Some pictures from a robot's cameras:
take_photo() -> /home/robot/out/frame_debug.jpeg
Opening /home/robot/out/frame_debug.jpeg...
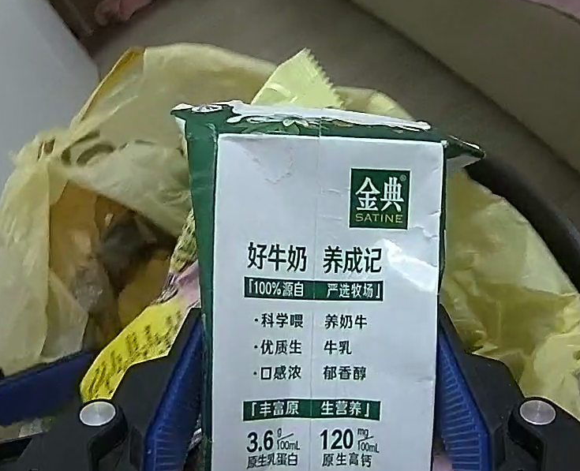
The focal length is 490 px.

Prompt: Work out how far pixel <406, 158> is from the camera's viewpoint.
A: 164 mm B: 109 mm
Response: B

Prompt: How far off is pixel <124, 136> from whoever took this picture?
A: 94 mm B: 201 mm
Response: B

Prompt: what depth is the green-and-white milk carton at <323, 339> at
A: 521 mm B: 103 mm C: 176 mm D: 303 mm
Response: B

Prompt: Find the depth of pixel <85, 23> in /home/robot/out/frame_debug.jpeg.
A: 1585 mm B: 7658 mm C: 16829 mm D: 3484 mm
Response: A

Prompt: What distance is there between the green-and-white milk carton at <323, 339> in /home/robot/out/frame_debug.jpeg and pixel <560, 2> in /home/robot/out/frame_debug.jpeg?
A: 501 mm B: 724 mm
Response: A

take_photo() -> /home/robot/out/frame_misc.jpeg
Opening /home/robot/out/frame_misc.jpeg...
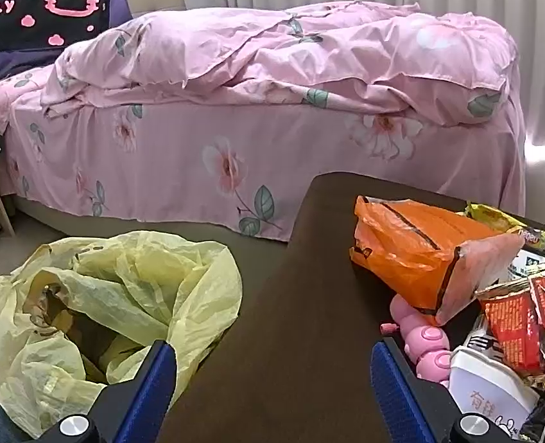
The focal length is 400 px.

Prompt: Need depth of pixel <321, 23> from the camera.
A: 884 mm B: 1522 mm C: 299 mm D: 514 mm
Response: A

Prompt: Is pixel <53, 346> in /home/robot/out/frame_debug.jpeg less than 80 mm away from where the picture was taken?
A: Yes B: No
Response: B

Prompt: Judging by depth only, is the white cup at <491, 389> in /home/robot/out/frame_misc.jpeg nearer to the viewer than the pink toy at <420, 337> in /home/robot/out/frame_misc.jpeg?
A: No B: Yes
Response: B

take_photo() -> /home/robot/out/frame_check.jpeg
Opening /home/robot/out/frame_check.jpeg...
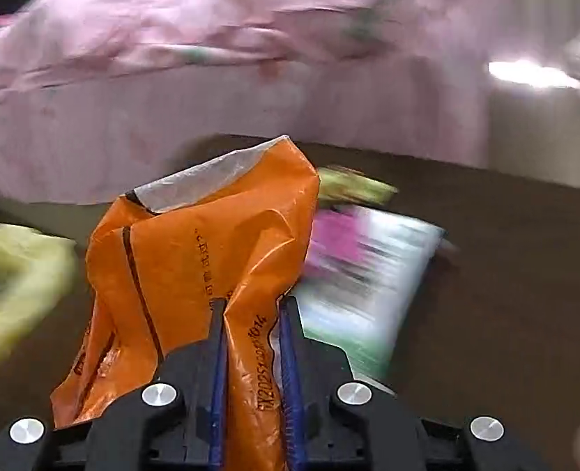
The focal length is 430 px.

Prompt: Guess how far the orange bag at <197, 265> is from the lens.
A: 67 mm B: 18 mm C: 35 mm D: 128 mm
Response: D

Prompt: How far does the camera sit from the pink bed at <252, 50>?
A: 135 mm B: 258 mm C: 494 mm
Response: C

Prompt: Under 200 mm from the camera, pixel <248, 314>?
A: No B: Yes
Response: B

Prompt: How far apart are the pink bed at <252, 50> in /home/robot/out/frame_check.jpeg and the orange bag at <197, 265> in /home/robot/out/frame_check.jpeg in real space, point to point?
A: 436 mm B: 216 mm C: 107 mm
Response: A

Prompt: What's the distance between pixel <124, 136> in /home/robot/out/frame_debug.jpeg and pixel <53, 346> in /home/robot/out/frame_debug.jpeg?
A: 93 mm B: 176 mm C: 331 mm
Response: A

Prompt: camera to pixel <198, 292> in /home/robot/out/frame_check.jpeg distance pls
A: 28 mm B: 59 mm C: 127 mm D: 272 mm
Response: C

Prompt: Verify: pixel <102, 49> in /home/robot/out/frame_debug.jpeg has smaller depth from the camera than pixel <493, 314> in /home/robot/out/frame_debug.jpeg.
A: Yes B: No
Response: B

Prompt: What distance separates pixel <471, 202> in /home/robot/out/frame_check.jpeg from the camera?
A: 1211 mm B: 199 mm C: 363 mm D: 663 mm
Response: C

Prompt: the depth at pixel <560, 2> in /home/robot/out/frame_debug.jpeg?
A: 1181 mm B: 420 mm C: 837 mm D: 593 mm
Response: B

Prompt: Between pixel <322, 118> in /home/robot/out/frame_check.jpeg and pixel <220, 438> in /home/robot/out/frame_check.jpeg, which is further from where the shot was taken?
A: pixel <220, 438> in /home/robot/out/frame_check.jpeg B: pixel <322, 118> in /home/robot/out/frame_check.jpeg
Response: B

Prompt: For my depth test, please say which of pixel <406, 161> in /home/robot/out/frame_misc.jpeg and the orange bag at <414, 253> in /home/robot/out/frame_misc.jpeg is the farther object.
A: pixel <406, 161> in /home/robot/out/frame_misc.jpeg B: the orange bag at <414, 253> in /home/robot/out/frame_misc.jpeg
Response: A

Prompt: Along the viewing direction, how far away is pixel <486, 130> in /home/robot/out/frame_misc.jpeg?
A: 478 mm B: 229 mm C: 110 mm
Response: A

